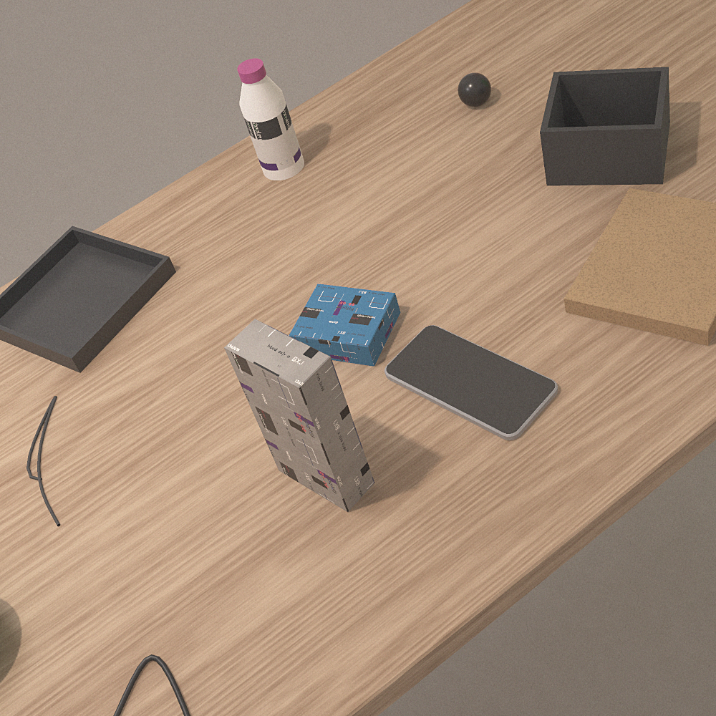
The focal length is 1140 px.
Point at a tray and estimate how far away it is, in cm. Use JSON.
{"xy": [79, 296], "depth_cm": 127.6}
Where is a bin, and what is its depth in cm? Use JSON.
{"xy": [606, 144], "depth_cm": 117.3}
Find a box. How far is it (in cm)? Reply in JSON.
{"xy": [653, 268], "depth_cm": 108.5}
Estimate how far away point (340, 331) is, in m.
1.11
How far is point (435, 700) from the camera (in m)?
1.68
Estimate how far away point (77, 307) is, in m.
1.26
